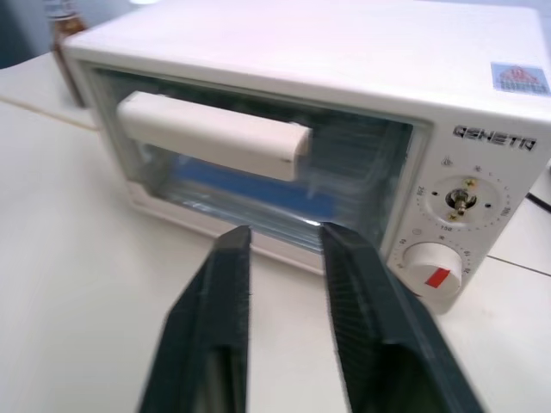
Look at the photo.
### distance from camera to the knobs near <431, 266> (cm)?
approximately 21.9 centimetres

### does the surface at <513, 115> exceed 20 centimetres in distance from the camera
no

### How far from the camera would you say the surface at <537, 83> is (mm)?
approximately 169 millimetres

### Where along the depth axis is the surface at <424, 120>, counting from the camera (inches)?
approximately 6.9 inches

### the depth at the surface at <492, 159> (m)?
approximately 0.173 metres

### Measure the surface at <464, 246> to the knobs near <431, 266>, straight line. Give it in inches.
approximately 0.9 inches

